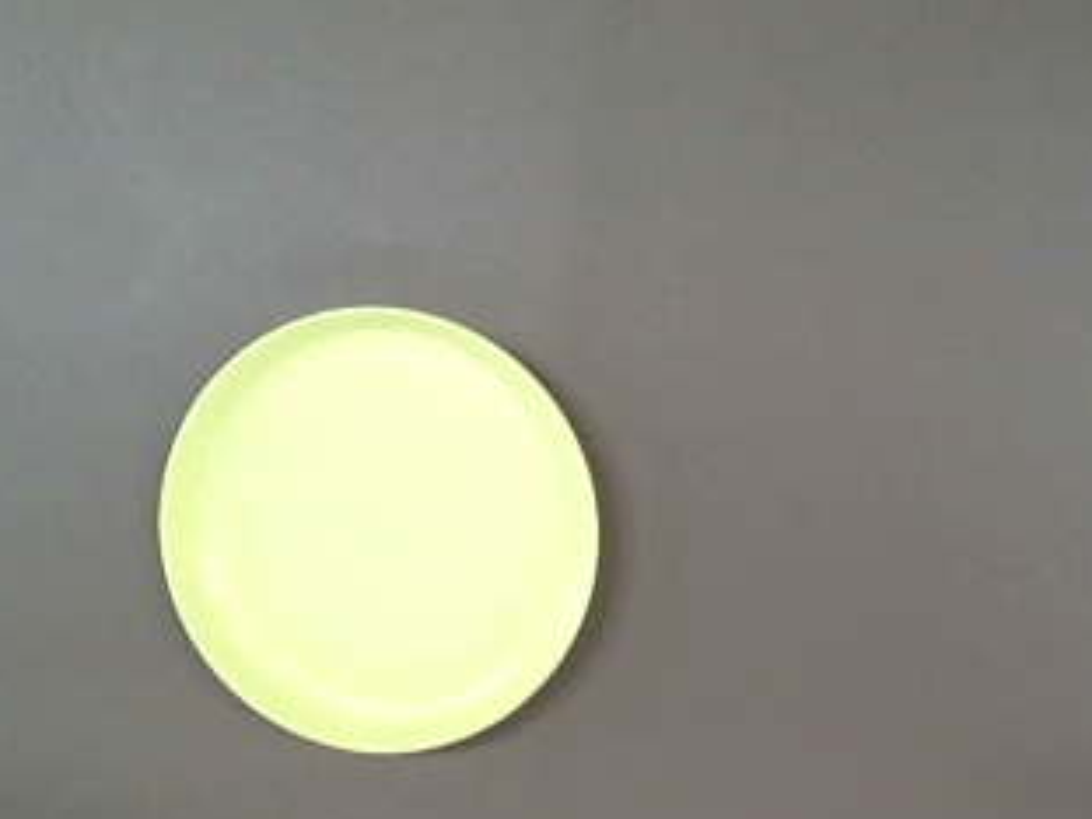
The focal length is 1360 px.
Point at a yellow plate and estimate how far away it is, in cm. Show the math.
Position in the image: (379, 533)
Edge pixels: (379, 309), (379, 750)
Span in the image = 750 - 309 = 441 px
Real span ≈ 18.4 cm
Depth = focal length · real span / span in the image = 1360 · 18.4 / 441 = 56.7 cm
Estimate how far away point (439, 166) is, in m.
0.555
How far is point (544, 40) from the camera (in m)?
0.545
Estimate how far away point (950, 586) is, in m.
0.560
